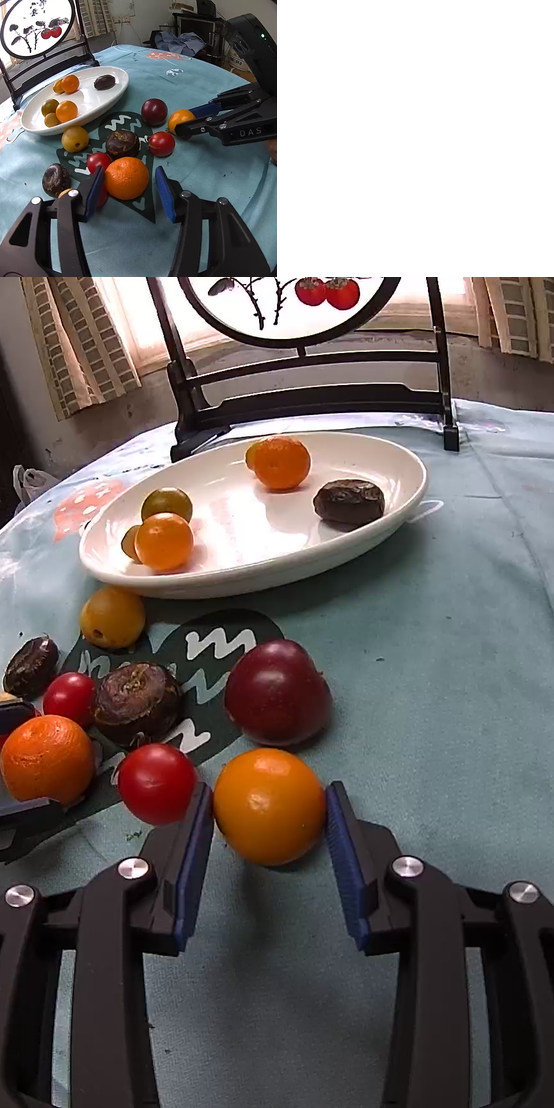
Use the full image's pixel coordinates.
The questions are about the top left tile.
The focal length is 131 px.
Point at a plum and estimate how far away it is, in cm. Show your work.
Location: (75, 138)
Opposite edges: (73, 125), (76, 152)
Span in the image = √((76 - 73)² + (152 - 125)²) = 27 px
Real span ≈ 3.6 cm
Depth = focal length × real span / span in the image = 131 × 3.6 / 27 = 17.5 cm
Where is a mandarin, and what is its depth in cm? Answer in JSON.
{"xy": [126, 177], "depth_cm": 11.2}
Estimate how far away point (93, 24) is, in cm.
68.4
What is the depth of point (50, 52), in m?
0.755
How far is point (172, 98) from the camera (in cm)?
23.5
